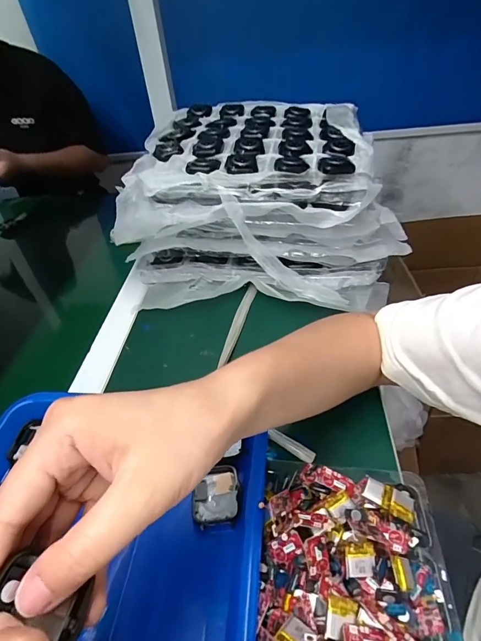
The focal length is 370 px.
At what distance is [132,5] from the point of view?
57.6 cm

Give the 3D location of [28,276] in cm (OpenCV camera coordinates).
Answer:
(-52.6, -11.0, 92.3)

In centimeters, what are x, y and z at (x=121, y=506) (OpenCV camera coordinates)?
(-4.6, 7.2, 14.5)

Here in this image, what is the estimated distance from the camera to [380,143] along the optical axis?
0.96 metres

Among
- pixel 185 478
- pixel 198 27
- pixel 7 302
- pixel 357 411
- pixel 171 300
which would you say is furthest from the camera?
pixel 7 302

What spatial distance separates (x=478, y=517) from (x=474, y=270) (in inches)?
24.59

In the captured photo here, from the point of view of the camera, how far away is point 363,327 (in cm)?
31.9

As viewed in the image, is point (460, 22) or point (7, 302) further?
point (7, 302)

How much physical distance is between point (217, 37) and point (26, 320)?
132.5 centimetres

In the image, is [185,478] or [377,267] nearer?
[185,478]

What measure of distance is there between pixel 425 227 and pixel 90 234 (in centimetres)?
98.3

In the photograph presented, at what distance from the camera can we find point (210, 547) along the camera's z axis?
0.870 ft

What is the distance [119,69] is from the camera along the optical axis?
34.29 inches

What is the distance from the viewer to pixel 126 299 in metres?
0.51

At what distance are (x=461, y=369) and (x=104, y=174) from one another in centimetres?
116.0

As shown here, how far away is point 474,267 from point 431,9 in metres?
0.67

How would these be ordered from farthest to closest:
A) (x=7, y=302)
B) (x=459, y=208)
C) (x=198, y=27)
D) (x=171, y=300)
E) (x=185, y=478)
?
(x=7, y=302) > (x=459, y=208) > (x=198, y=27) > (x=171, y=300) > (x=185, y=478)

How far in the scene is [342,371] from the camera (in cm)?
27.6

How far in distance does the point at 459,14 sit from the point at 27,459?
0.81 m

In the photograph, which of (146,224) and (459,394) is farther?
(146,224)

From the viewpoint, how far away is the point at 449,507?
906mm

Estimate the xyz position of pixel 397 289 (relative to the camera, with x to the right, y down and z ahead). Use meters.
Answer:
(0.384, -0.076, 0.911)

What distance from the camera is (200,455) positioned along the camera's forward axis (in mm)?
165
